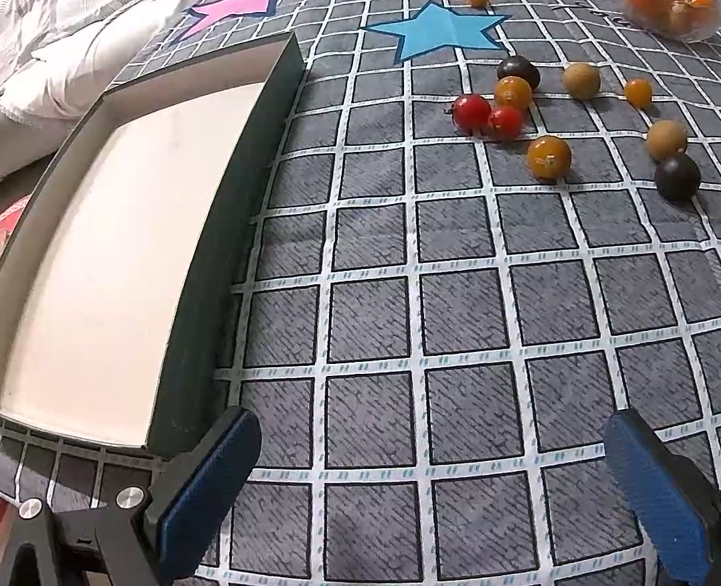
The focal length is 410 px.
What is the range offset of the point at (205, 172) behind the point at (286, 266)?
[A] 1.4 cm [B] 2.6 cm [C] 5.0 cm [D] 9.5 cm
Answer: C
How far is the point at (122, 269) to the point at (223, 584)?
[A] 27.8 cm [B] 68.1 cm [C] 17.7 cm [D] 43.5 cm
Answer: C
Check which of the point at (122, 269) and the point at (402, 332) is farther from the camera.
[A] the point at (402, 332) [B] the point at (122, 269)
Answer: B
Determine the distance from the point at (463, 541) to the point at (402, 332).
[A] 4.8 cm [B] 8.5 cm
Answer: B
As seen in the photo, which lies farther from the camera: the point at (463, 541) or the point at (396, 93)?
[A] the point at (396, 93) [B] the point at (463, 541)
Answer: A
So how far away from us is the point at (223, 584) in this picture?
[A] 12.5 cm [B] 19.8 cm [C] 31.5 cm [D] 50.2 cm
Answer: A
